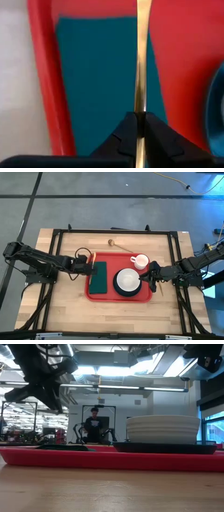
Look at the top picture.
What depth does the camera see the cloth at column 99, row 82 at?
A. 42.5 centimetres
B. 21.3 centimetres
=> B
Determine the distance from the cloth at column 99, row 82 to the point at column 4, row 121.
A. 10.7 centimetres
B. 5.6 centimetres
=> A
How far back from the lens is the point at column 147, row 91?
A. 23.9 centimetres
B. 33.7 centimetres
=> A
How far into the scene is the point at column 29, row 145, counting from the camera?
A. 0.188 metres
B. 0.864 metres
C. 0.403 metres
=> A
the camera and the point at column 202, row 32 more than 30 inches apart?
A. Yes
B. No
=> B
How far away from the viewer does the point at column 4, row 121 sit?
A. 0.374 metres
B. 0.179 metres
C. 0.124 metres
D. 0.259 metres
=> B
